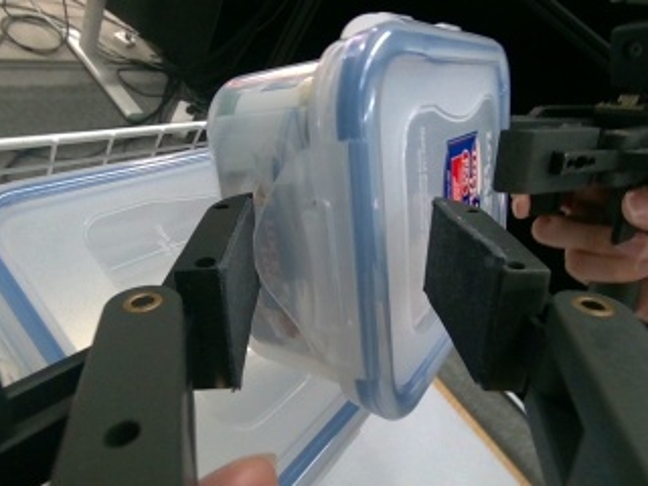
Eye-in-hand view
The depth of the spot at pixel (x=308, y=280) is 11.9 centimeters.
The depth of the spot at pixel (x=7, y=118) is 135.9 centimeters.
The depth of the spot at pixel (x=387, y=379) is 12.3 centimeters.
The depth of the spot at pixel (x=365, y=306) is 11.0 centimeters.
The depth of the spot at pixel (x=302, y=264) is 11.8 centimeters.
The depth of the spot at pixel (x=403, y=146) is 11.3 centimeters.
